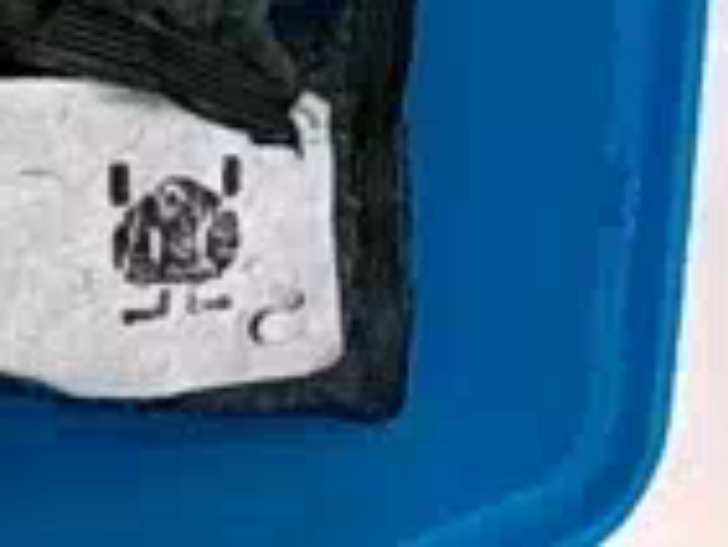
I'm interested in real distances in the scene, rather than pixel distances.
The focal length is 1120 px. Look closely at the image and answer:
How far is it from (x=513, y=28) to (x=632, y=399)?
0.079 meters

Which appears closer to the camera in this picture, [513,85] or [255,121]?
[255,121]

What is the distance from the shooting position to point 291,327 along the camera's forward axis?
21.3cm

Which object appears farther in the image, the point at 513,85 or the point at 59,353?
the point at 513,85

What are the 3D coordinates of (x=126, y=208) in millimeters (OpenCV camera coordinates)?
(-40, -11, 188)

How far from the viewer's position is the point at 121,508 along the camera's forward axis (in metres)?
0.209

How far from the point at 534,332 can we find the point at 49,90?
11.2 cm

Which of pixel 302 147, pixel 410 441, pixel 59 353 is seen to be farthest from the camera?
pixel 410 441

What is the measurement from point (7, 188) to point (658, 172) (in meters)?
0.120

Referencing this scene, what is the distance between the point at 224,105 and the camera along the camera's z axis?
0.193 m

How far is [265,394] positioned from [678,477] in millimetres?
202

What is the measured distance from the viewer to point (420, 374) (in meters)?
0.248

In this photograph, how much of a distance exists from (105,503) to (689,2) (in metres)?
0.143

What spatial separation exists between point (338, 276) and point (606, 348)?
0.186ft

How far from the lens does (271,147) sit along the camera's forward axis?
0.666 feet

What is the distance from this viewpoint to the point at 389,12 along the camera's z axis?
0.708 ft

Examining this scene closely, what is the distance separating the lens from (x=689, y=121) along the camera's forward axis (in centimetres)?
21.3

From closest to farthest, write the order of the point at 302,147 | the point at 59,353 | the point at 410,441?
1. the point at 59,353
2. the point at 302,147
3. the point at 410,441

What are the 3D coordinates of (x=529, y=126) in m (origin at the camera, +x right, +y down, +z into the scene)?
(0.033, -0.030, 0.224)

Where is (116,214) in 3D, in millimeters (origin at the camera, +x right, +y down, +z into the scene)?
(-42, -10, 187)

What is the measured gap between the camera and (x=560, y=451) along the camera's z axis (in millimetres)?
231

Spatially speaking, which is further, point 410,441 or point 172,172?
point 410,441

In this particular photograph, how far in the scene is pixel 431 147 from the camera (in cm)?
24.0
